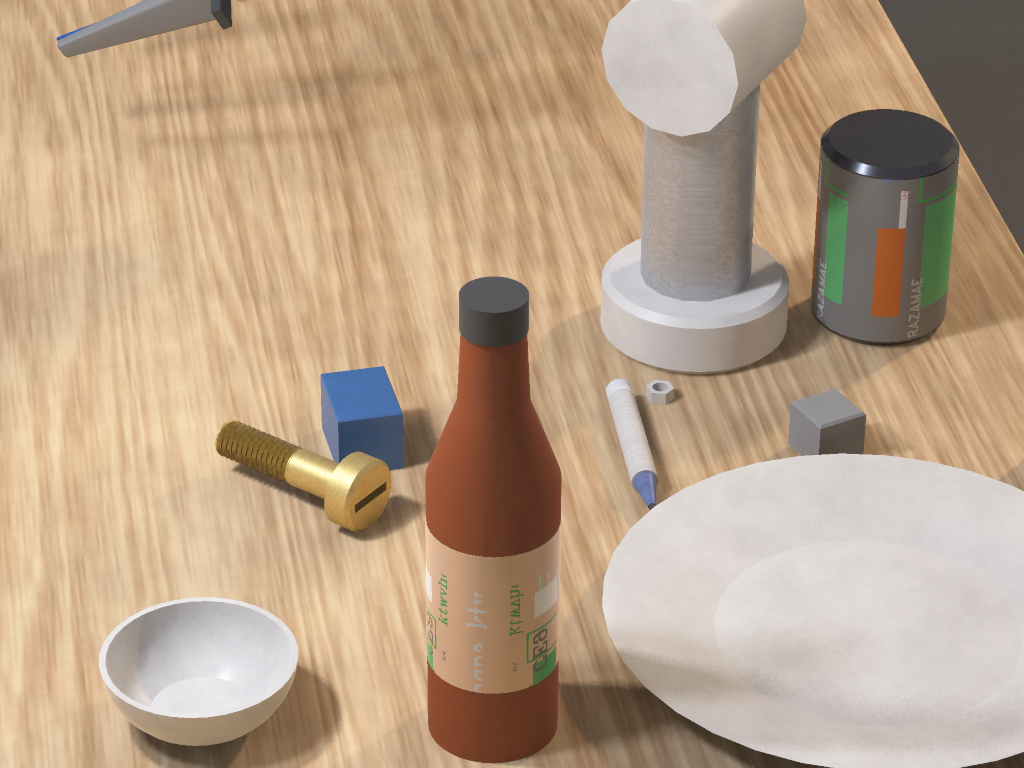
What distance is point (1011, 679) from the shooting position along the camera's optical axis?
63.62 inches

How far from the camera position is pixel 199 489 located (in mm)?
1753

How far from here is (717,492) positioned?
1722 millimetres

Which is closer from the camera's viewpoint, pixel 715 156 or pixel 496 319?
pixel 496 319

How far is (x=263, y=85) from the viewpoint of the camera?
2.123 m

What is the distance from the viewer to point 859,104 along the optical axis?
2.106 metres

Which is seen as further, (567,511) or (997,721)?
(567,511)

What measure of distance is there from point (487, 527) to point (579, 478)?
26.9cm

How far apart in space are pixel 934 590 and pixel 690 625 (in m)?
0.125

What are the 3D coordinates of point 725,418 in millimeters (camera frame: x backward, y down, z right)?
(-1811, 18, 112)

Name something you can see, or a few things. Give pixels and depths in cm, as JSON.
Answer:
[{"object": "block", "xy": [362, 415], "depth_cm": 174.9}, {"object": "can", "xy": [884, 226], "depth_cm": 182.7}]

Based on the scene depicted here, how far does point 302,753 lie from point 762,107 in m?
0.673

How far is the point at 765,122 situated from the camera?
208.6 cm

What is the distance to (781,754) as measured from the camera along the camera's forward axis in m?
1.544

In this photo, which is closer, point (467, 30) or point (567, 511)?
point (567, 511)

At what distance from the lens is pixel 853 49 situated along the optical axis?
2.167 metres

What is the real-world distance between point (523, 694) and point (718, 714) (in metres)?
0.092

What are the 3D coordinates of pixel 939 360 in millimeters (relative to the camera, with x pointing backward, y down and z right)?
(-1860, -13, 230)
